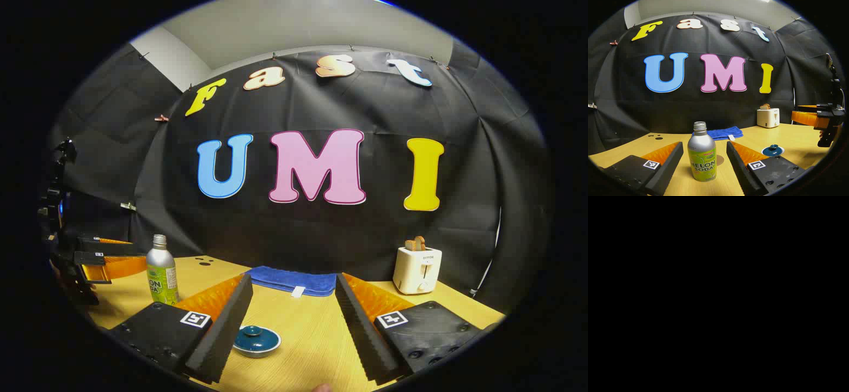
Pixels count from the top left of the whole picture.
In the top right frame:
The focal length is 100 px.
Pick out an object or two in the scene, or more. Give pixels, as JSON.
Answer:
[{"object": "coaster", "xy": [720, 159]}, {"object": "wooden table", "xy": [788, 137]}]

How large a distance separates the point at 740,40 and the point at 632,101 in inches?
38.95

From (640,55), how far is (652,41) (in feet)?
0.520

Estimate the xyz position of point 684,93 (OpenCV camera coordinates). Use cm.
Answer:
(-20.3, -3.0, 54.2)

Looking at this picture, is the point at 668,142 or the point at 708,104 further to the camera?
the point at 708,104

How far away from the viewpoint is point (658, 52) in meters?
0.478

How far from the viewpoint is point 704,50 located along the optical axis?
56.8 centimetres

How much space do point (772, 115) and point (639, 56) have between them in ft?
3.596

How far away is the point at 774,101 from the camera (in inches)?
30.69

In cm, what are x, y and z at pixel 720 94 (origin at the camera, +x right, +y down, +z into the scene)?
(1.3, -2.7, 60.6)

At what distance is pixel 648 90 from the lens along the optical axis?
471 millimetres

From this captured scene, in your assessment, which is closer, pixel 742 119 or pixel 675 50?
pixel 675 50

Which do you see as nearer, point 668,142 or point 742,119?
point 668,142

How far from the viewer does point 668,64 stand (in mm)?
503

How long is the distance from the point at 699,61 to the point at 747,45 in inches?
18.38

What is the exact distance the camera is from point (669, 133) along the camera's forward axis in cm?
53.4

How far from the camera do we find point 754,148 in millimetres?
354

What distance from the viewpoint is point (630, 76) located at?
422 millimetres
